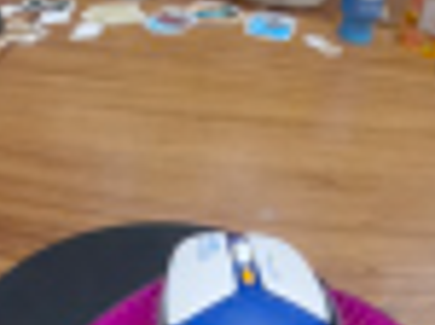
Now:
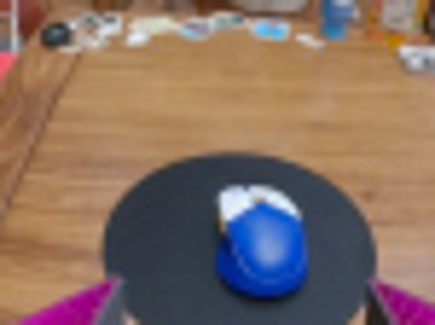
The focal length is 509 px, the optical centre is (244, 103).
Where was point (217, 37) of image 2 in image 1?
[196, 33]
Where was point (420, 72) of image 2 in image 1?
out of view
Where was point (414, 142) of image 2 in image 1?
out of view
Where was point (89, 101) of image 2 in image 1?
out of view
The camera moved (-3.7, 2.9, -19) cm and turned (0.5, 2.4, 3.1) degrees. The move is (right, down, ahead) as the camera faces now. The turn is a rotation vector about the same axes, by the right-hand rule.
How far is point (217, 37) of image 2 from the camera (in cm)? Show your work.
Match in image 1: (196, 33)
Lens distortion: small
Corrected for the turn = (196, 33) rotated by (-0.5, -2.4, -3.1) degrees = (171, 40)
Disparity in x = 171 - 217 = -46 px
Pixels from centre = 171 - 244 = -73 px
Depth = (focal length * move right - pixels from centre * move ahead) / disparity = (509 * (-3.7) - (-73) * (-19)) / (-46) = (-1883.3 - 1387) / (-46) = -3270.3 / (-46) = 71.1 cm
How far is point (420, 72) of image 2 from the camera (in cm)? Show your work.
Match in image 1: out of view, so can't triangulate
Depth ≈ 65.9 cm
